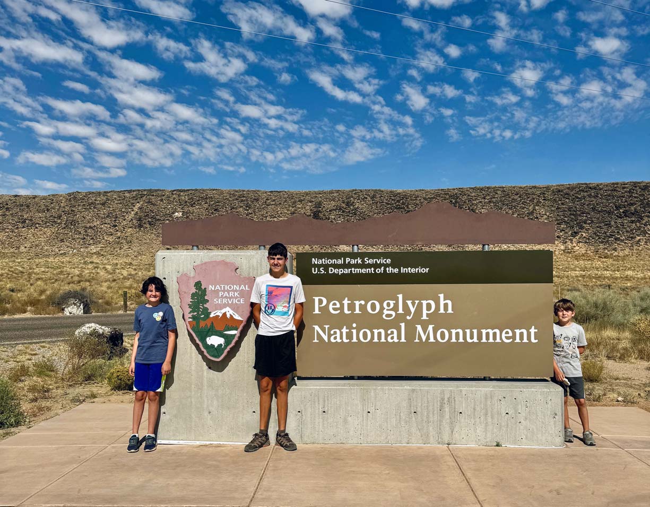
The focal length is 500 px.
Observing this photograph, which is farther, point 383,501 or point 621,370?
point 621,370

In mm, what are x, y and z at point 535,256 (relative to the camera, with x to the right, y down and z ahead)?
(2078, 34, 4969)

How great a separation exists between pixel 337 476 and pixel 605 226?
212ft

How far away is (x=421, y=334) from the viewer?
16.5 feet

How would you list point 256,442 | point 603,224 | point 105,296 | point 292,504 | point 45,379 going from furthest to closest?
point 603,224
point 105,296
point 45,379
point 256,442
point 292,504

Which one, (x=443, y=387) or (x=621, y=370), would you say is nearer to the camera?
(x=443, y=387)

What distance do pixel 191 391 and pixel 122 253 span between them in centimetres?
5821

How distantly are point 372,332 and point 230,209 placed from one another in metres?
66.0

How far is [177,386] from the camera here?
196 inches

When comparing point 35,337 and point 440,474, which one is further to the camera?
point 35,337

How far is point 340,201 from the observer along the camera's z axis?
70750 millimetres

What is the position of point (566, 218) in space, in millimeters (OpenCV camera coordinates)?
(29910, -4296, 62250)

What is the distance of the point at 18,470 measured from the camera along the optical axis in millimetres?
4281

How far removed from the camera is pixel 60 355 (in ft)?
36.5

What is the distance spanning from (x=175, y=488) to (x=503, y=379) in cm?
324

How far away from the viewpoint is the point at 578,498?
3.69 metres

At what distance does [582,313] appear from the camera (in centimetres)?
1600

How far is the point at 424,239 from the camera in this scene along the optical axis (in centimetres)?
504

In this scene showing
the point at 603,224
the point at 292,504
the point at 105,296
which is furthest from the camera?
the point at 603,224

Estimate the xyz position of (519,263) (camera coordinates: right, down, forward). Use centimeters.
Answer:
(193, 10, 501)

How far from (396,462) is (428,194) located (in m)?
70.0

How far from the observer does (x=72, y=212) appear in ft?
234

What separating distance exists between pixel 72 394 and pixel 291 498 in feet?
17.5
